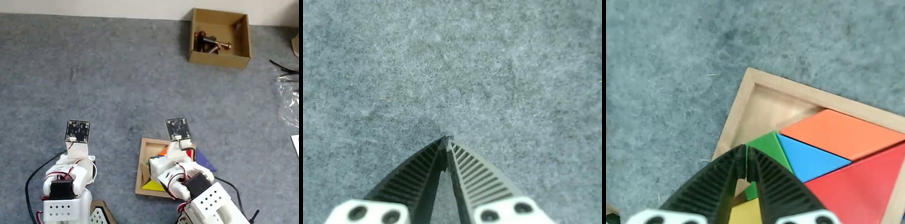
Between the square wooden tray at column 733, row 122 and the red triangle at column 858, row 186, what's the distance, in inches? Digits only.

3.5

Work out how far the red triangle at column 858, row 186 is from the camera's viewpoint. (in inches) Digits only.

4.9

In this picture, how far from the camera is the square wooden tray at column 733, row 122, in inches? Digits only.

5.9

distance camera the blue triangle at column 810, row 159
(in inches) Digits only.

5.2

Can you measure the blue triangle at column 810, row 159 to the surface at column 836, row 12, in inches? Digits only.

4.1

